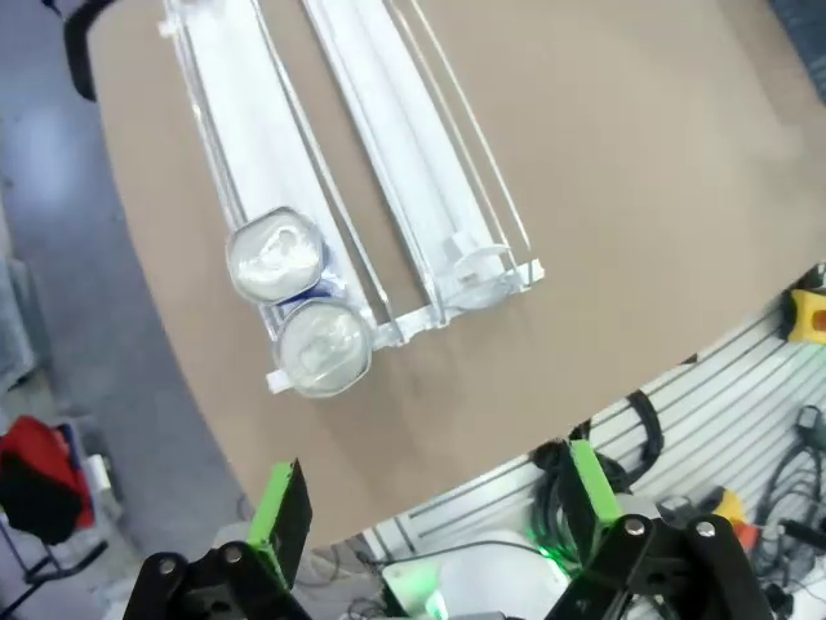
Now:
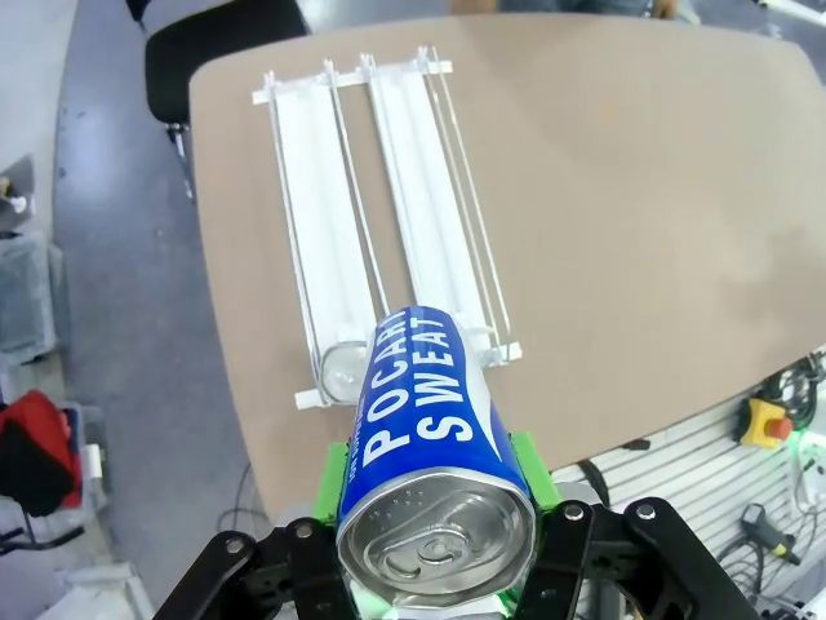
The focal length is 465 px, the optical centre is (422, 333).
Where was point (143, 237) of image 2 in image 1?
[102, 226]
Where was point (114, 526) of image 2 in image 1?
[134, 533]
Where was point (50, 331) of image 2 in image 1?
[27, 349]
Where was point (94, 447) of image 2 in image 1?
[97, 458]
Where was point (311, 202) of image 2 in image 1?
[245, 130]
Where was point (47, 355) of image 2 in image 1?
[30, 374]
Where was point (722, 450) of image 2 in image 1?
[770, 350]
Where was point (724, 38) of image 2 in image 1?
out of view
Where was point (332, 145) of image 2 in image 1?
[260, 58]
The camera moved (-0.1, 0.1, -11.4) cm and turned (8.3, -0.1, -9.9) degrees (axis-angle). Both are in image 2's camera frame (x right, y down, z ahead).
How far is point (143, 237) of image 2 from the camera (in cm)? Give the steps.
Same point in image 1: (102, 226)
Lens distortion: too large to triangulate
Estimated depth ≈ 135.6 cm
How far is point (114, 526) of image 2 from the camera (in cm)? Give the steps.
Same point in image 1: (134, 533)
Lens distortion: too large to triangulate
Estimated depth ≈ 127.7 cm
